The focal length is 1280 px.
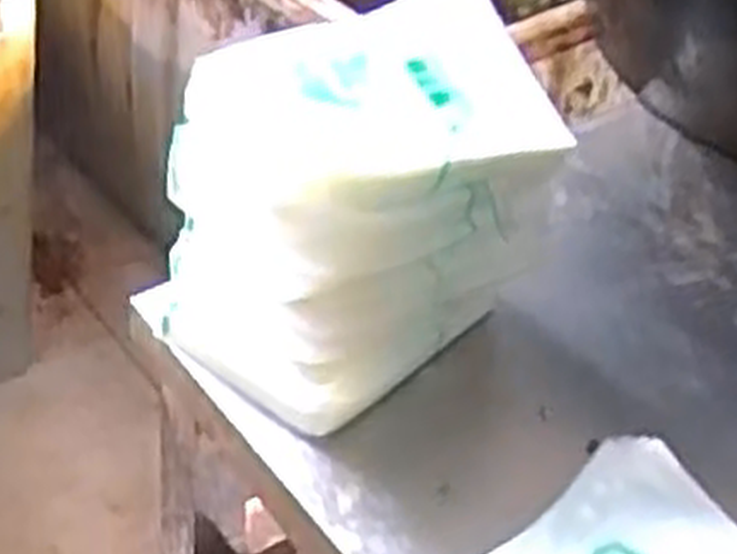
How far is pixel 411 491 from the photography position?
1.920ft

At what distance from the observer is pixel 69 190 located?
1.548 metres

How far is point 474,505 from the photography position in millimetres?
580

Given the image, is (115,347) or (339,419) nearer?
(339,419)

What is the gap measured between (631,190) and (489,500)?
269mm

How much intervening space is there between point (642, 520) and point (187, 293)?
235 millimetres

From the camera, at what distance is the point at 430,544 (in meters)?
0.556

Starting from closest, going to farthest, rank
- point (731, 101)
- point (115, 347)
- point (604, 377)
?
point (604, 377) < point (731, 101) < point (115, 347)

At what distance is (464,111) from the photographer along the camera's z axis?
1.827 ft

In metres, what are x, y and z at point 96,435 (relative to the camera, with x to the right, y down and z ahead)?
(-0.258, 0.150, 1.198)

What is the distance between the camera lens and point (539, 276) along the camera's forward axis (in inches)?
27.37

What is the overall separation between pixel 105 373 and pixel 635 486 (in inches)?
31.99

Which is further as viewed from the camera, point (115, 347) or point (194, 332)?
point (115, 347)

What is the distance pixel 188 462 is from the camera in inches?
27.86

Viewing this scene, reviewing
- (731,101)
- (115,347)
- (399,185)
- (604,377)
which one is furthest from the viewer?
(115,347)

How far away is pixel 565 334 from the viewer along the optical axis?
677 millimetres

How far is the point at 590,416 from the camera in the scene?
0.631 metres

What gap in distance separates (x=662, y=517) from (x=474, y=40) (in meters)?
0.222

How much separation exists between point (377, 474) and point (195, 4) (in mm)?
570

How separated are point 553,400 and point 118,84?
0.753 metres

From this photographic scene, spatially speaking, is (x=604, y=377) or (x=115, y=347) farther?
(x=115, y=347)

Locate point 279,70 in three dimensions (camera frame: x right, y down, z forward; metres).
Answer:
(-0.039, -0.091, 0.570)

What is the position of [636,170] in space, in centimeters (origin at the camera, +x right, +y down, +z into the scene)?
(16.2, -6.4, 79.5)
